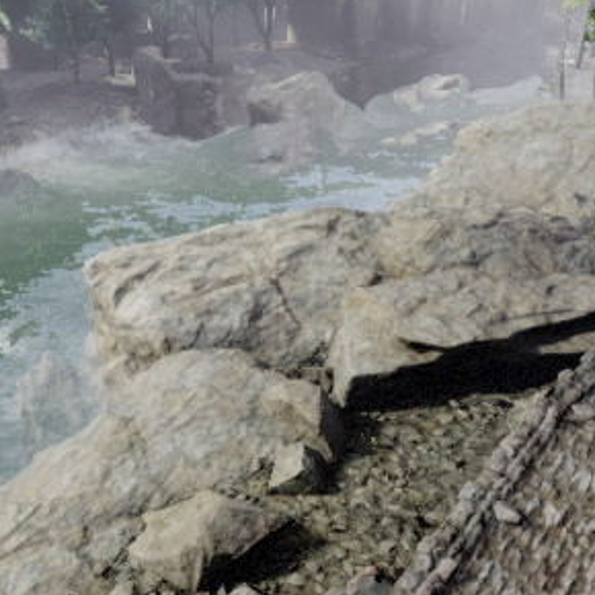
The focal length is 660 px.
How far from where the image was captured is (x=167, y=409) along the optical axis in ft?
32.4

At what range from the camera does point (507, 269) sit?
1345cm

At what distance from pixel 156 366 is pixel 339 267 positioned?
443cm

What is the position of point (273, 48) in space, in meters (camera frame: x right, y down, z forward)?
(-2.59, -22.94, 61.17)

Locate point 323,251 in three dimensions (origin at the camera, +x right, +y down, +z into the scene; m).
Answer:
(0.43, -0.96, 14.04)

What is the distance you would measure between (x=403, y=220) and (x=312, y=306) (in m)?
3.08

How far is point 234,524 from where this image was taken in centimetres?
723

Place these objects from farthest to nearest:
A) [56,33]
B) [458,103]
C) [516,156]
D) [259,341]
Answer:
[458,103] → [56,33] → [516,156] → [259,341]

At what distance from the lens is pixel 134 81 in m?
43.8

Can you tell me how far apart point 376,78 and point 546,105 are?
34.5 m

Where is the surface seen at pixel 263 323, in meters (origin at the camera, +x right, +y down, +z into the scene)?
(-0.74, 0.50, 12.82)

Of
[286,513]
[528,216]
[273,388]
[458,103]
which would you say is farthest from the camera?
[458,103]

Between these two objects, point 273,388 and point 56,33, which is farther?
point 56,33

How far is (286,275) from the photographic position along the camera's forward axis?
13.7 m

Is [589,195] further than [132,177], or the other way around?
[132,177]

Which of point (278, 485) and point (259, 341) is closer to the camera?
point (278, 485)

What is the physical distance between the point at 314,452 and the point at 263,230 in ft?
21.7

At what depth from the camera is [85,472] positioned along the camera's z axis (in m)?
8.60

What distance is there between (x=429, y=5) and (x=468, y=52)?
6.70 metres

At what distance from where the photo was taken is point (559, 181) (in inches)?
736

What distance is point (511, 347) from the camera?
10973 millimetres

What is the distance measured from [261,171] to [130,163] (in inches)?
265

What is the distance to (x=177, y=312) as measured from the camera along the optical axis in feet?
41.6
